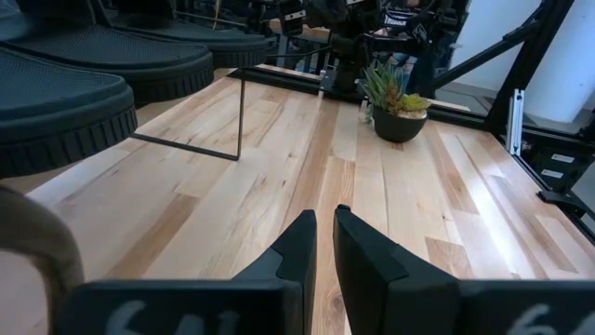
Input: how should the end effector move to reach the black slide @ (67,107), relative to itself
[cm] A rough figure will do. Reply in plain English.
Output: The TCP reaches the black slide @ (67,107) after a tool-frame translation of 10 cm left, 4 cm up and 2 cm forward.
